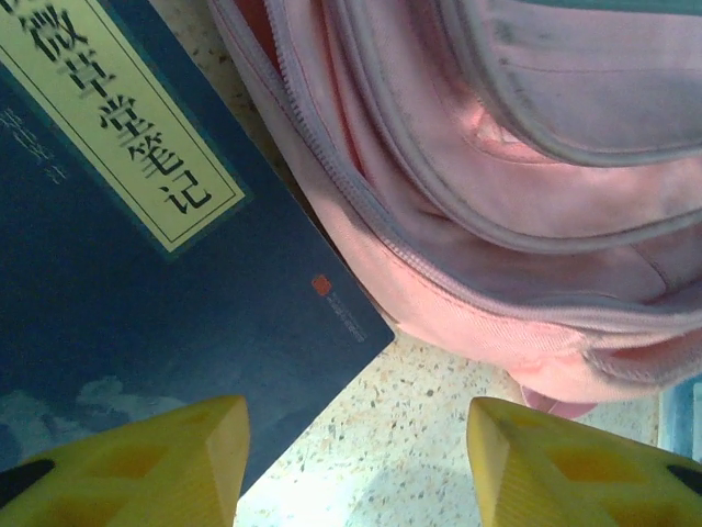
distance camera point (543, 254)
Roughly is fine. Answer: 16 cm
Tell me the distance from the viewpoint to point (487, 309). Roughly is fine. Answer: 13 cm
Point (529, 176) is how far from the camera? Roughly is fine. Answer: 15 cm
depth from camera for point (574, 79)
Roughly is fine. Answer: 13 cm
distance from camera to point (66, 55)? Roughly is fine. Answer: 12 cm
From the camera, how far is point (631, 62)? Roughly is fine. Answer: 14 cm
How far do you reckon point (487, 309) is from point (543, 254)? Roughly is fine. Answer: 5 cm
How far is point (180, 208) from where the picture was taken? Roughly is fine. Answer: 13 cm
